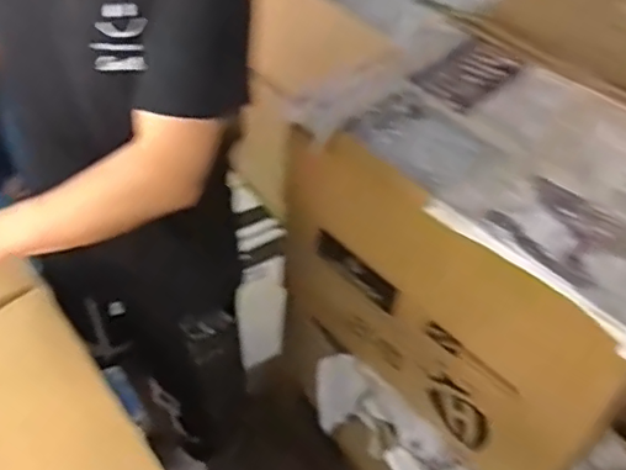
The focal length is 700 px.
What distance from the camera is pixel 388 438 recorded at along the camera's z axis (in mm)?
1097

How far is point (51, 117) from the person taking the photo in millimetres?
854

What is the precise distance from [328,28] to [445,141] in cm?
23.1

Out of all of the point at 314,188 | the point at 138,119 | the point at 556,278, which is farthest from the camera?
the point at 314,188

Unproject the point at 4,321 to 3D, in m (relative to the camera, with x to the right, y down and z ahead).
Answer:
(-0.418, 0.118, 0.897)

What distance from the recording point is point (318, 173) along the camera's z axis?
987 millimetres

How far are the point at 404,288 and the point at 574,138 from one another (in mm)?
288

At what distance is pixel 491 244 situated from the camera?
817 mm

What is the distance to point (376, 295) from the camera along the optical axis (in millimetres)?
1046

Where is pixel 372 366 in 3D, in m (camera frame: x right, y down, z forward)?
(0.088, 0.205, 1.129)

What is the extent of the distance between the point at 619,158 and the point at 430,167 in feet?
0.723

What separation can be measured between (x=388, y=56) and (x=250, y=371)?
85.1cm

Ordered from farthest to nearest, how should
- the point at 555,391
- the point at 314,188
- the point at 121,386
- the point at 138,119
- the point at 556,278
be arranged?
the point at 121,386, the point at 314,188, the point at 555,391, the point at 556,278, the point at 138,119

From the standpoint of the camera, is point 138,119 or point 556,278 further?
point 556,278

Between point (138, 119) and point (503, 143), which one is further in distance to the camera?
point (503, 143)

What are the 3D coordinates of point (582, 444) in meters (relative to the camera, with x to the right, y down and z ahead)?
(0.337, 0.268, 0.978)

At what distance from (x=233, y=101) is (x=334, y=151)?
0.207 m

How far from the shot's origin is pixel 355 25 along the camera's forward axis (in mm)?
1019

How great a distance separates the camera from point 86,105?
0.824 m

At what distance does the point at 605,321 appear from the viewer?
2.517 feet

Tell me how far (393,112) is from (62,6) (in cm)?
46.0

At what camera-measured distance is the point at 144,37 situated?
0.700m
